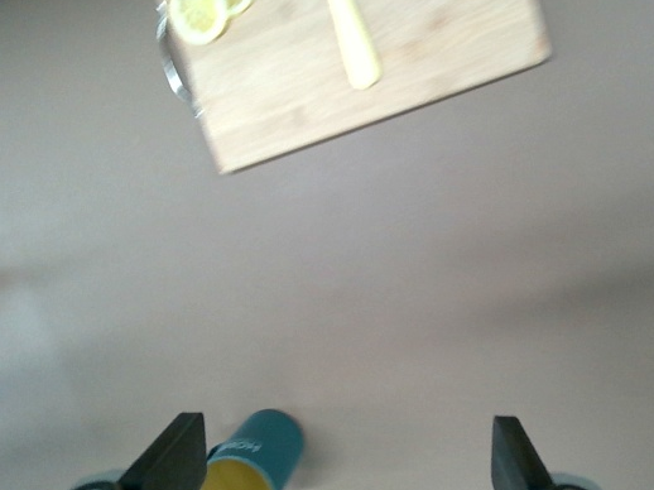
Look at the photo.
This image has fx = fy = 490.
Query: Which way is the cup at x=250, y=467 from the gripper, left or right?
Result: My answer: left.
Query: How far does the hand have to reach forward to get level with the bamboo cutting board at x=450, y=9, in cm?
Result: Roughly 30 centimeters.
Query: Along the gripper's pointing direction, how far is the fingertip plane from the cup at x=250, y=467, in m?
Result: Looks like 0.31 meters.
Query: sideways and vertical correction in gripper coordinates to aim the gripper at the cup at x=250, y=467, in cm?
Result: It's 13 centimeters left and 20 centimeters down in the gripper's frame.
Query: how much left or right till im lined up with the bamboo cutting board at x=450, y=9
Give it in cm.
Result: 7 centimeters right, roughly.
